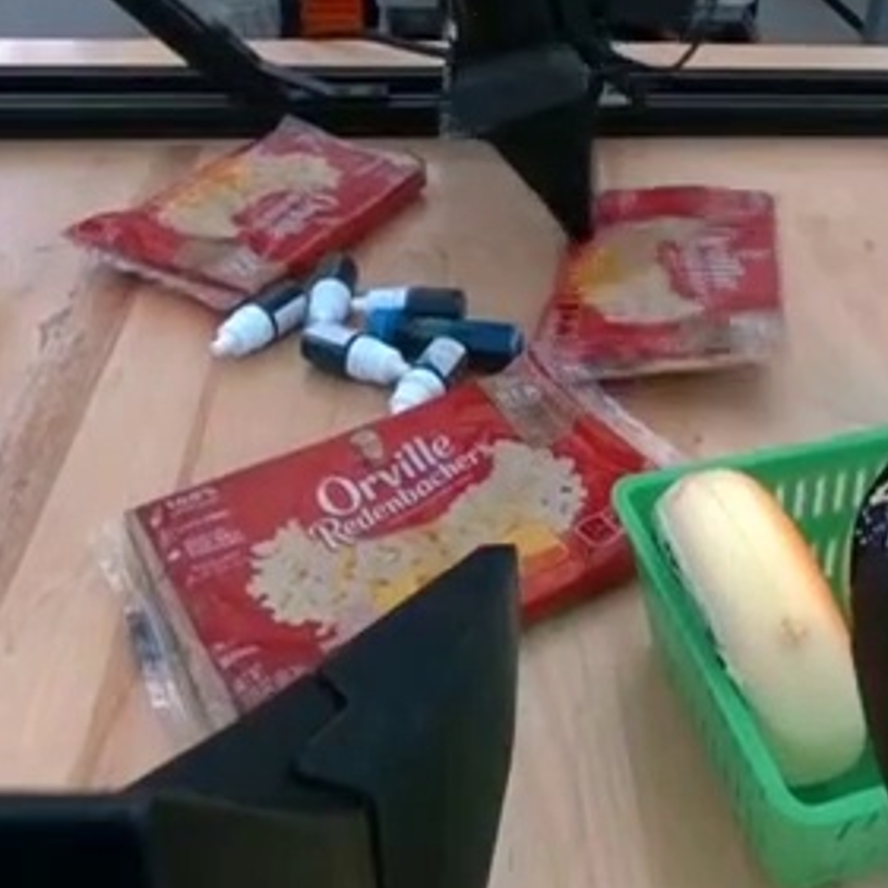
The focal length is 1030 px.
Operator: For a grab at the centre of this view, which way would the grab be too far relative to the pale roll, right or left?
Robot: Left
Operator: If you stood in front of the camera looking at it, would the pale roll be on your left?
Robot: Yes
